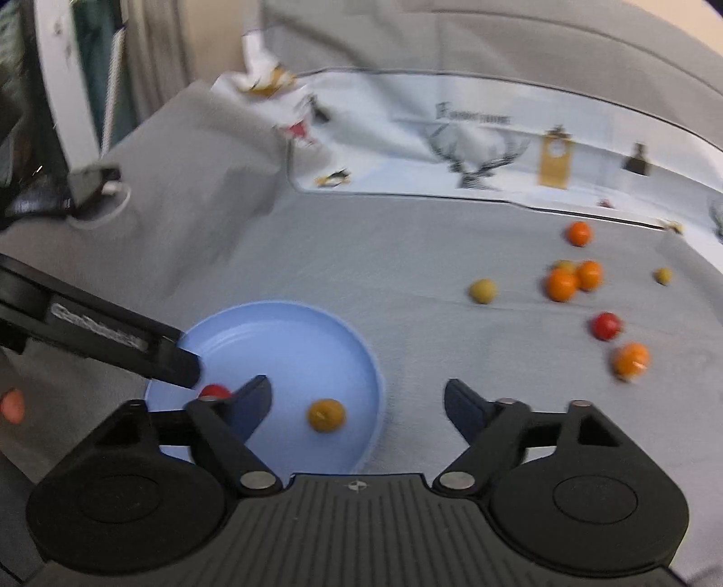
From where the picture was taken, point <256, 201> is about 43.3 cm away.
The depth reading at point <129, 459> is 5.5 cm.
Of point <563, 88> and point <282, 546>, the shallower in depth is point <282, 546>.
